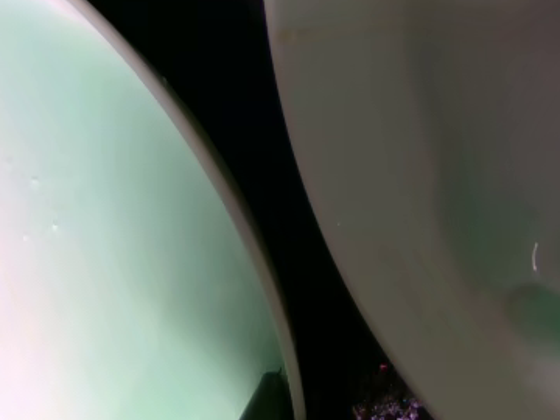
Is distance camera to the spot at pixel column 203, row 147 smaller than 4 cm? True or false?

False.

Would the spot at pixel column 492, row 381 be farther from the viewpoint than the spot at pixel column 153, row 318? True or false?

False.

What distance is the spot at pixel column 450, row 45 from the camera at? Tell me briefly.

7.4 cm or so.

